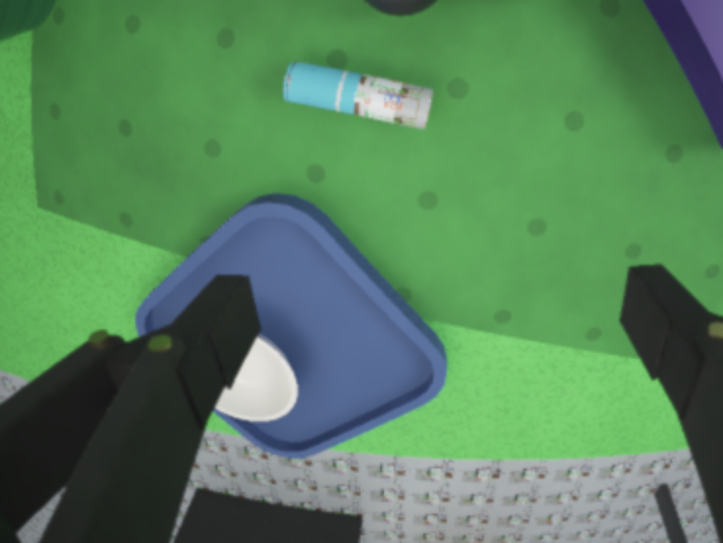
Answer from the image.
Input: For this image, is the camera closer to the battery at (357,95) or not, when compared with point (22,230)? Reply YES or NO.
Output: YES
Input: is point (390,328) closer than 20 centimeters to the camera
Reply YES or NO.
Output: NO
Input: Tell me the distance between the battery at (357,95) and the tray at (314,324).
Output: about 13.8 centimeters
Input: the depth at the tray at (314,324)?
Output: about 28.3 centimeters
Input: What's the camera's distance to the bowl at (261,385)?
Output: about 31.1 centimeters
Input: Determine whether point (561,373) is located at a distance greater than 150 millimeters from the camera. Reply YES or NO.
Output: YES
